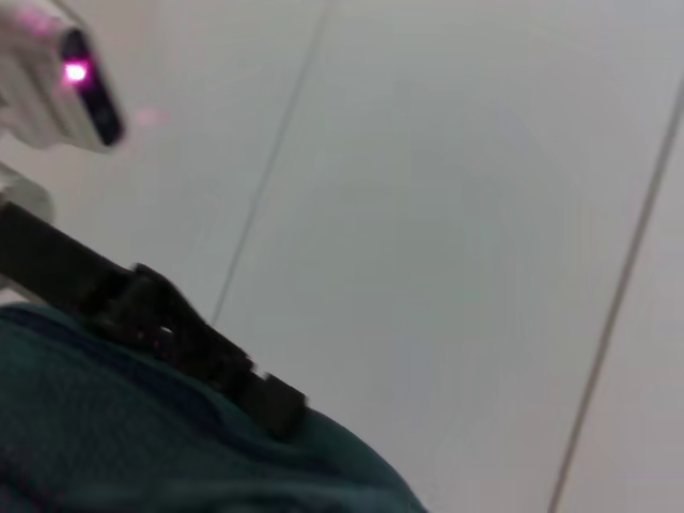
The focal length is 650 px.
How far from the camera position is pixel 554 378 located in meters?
0.396

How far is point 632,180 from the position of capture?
394 mm

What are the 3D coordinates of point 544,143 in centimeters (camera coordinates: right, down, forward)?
(13.0, -7.6, 43.3)

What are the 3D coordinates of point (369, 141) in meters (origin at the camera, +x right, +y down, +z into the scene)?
(0.016, -0.095, 0.525)

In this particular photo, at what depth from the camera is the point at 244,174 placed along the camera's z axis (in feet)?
1.999

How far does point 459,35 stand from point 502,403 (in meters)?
0.275

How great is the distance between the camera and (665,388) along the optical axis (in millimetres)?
361

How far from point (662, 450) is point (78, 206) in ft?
2.175

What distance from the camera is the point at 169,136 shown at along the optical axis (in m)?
0.691

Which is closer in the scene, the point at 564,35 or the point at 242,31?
the point at 564,35

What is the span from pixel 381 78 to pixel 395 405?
0.263 m

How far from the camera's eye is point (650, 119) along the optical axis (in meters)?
0.397

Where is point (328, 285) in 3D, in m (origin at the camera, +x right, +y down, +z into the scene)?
(-0.016, 0.022, 0.517)

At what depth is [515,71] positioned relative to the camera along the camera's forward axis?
45.9 centimetres

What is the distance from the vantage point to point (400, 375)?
46.1 centimetres

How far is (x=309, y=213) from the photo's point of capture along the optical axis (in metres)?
0.547

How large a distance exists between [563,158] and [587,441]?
0.177 metres

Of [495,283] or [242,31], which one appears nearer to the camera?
[495,283]

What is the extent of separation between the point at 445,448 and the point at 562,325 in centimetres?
11.3

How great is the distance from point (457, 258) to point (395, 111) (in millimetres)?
138

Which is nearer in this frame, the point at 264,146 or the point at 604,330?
the point at 604,330
